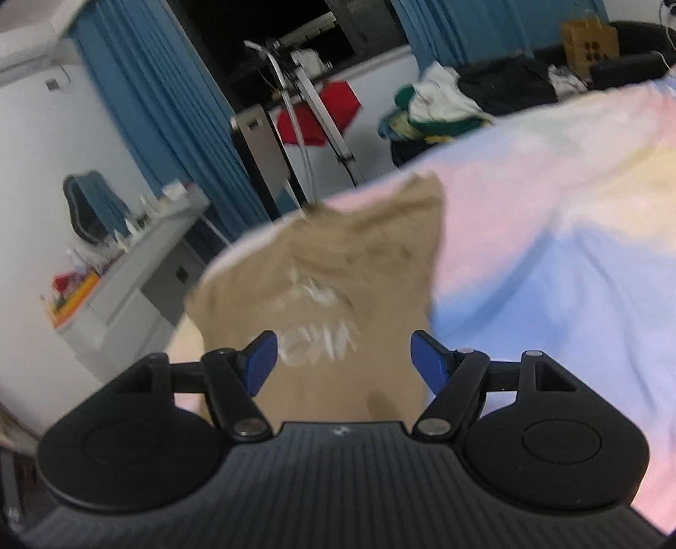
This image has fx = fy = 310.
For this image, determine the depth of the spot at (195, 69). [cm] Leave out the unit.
138.0
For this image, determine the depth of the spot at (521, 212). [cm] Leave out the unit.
36.8
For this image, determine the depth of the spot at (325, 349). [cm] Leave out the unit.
35.6
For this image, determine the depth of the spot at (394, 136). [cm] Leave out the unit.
134.6
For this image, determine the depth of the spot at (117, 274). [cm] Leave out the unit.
108.9
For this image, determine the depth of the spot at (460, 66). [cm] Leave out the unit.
119.9
